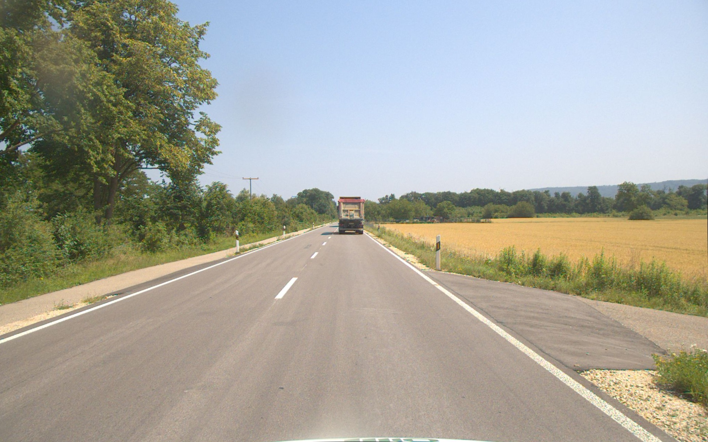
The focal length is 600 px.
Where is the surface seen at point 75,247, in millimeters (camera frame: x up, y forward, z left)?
(-1046, 21449, 10233)

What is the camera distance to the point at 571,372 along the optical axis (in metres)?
6.06

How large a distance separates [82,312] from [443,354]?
702 centimetres

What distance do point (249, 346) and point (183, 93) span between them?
33.4 meters

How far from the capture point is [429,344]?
23.9ft

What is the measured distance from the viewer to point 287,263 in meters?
20.5

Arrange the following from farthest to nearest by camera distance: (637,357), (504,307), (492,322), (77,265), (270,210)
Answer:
(270,210)
(77,265)
(504,307)
(492,322)
(637,357)

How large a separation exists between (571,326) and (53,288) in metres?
14.0

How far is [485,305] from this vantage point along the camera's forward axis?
10.7 metres

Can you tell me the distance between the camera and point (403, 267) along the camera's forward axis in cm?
1876

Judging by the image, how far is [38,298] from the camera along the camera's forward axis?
1508cm

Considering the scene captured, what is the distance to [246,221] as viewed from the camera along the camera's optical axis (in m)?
57.6

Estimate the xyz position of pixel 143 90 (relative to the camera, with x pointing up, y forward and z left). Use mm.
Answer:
(6612, 32541, 11829)

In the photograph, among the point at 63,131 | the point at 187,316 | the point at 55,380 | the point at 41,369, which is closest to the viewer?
the point at 55,380

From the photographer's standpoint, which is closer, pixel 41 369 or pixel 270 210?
pixel 41 369

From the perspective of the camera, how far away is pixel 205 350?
23.0ft

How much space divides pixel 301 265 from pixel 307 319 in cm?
1023

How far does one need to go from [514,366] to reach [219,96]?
114 ft

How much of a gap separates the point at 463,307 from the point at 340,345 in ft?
12.2

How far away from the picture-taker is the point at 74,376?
601cm

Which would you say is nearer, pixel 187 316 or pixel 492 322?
pixel 492 322

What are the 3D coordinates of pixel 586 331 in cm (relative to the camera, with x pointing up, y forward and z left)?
(-165, 900, -343)

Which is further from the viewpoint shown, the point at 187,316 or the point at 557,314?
the point at 557,314
